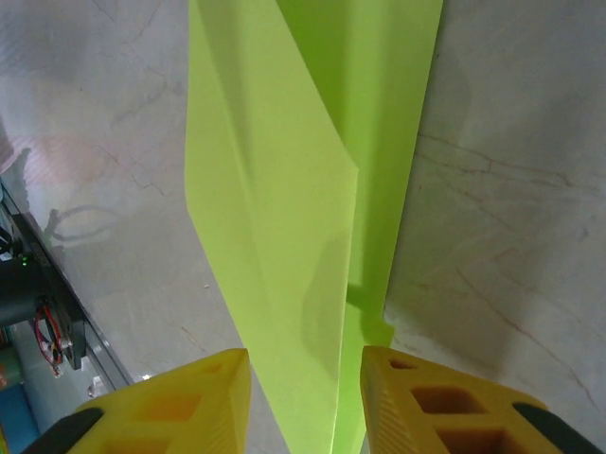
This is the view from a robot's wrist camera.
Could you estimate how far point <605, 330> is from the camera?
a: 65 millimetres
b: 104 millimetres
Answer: a
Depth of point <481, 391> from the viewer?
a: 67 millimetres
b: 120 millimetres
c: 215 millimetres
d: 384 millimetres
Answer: a
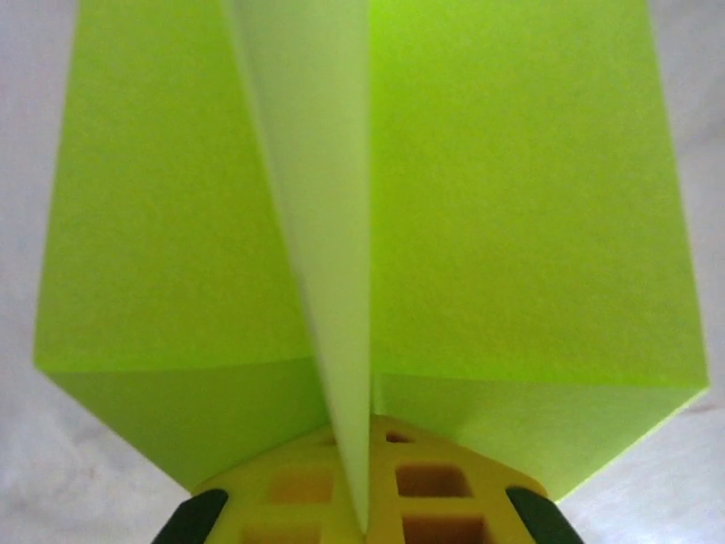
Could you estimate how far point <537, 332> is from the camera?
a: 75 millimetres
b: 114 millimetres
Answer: a
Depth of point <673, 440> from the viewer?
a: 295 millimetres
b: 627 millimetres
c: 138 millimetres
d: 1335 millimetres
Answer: c
